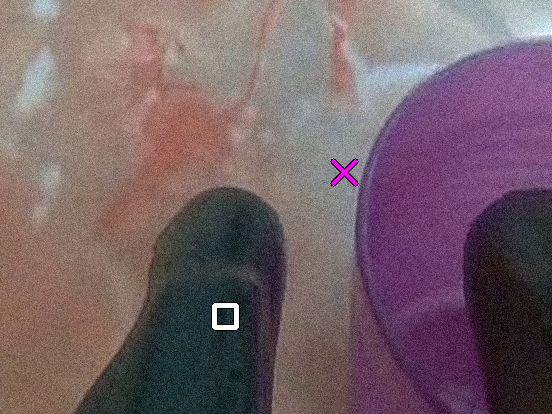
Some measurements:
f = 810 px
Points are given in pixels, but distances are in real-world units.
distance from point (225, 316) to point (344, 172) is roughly 5 inches
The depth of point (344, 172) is 8 inches.
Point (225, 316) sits 3 inches from the camera.
